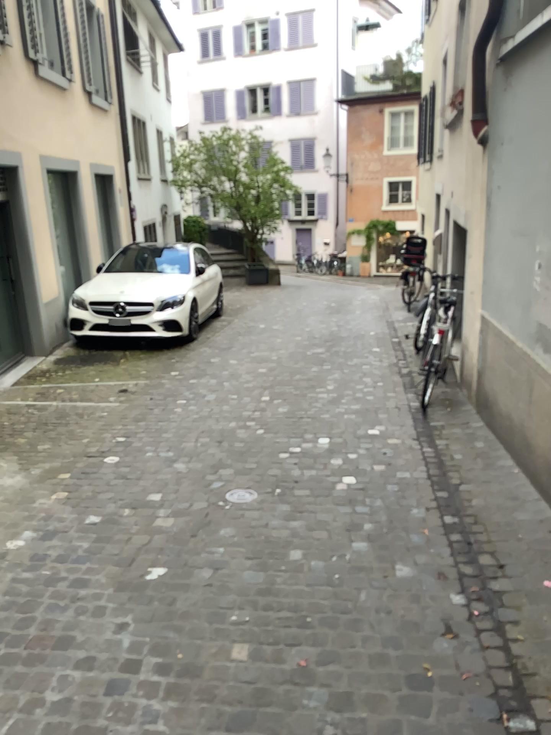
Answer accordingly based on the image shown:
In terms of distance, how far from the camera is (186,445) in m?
4.48

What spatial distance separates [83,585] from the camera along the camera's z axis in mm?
2689

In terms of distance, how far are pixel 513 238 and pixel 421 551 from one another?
222 cm

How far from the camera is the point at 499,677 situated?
6.84 ft

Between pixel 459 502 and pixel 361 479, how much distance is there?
627 millimetres

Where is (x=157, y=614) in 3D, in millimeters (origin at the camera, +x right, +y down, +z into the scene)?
(-482, 1054, 2475)

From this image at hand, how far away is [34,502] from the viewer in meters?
3.57

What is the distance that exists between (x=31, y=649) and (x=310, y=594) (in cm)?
113

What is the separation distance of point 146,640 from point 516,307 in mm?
3029

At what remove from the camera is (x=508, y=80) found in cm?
390

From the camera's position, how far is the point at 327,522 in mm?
3225

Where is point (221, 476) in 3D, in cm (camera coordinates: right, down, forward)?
(-34, 76, 387)

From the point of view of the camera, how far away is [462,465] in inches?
153

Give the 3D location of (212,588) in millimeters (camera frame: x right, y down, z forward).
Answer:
(-274, 1012, 2646)

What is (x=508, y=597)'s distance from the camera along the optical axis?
8.27ft

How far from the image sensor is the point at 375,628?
7.75ft

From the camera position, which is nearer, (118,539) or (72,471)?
(118,539)

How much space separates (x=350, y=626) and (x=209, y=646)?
56 cm

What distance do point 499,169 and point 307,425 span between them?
7.77ft

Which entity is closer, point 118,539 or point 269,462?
point 118,539
